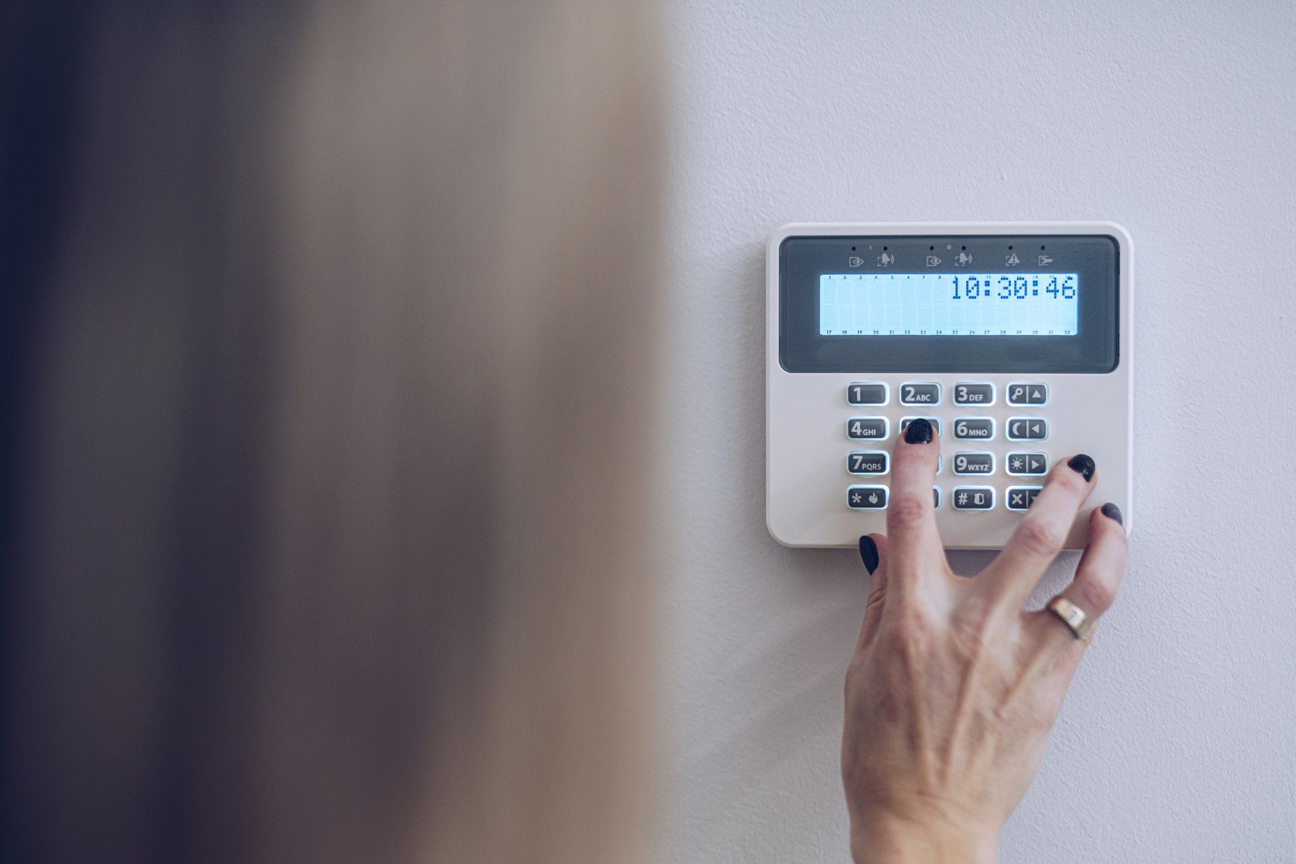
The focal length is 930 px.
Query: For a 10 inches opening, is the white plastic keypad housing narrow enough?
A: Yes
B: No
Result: A
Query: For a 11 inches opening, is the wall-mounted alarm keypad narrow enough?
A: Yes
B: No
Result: A
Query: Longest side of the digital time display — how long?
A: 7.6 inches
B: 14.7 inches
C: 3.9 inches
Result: C
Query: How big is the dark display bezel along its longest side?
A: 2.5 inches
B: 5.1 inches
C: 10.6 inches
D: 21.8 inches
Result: B
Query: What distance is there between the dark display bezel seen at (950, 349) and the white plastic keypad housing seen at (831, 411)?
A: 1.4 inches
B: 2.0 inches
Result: B
